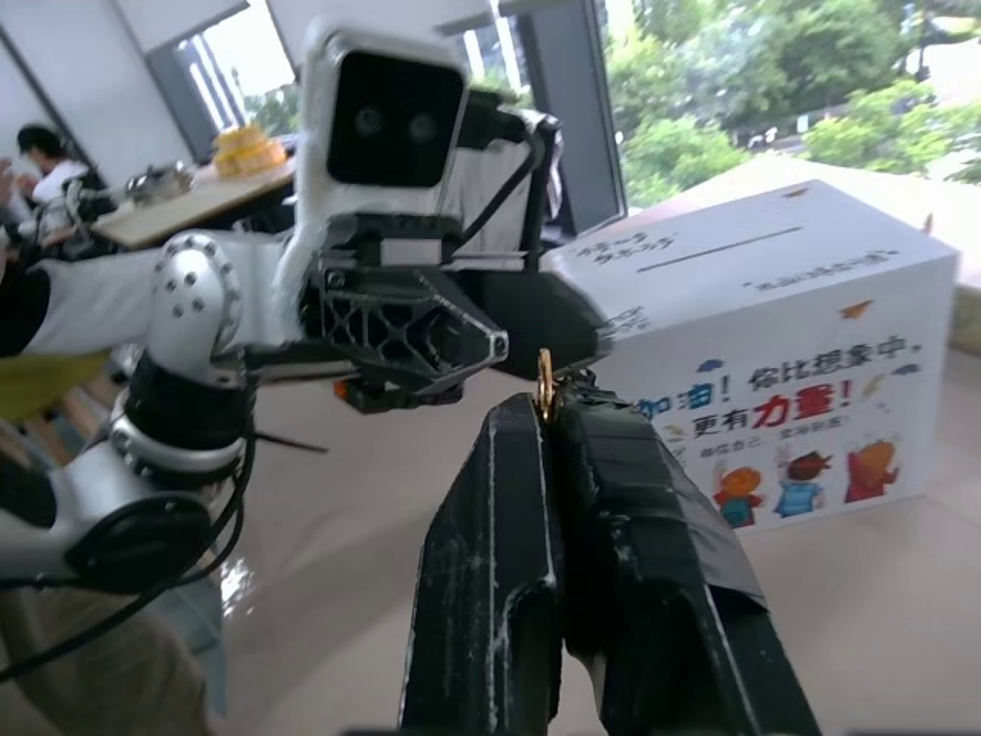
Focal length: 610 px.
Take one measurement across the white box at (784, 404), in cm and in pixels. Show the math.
True size ≈ 18.4 cm
Edges: (737, 201), (810, 517)
Apparent size = sqrt((810 - 737)^2 + (517 - 201)^2) = 324 px
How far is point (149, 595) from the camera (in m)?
0.322
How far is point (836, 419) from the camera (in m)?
0.303
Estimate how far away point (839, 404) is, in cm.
29.9
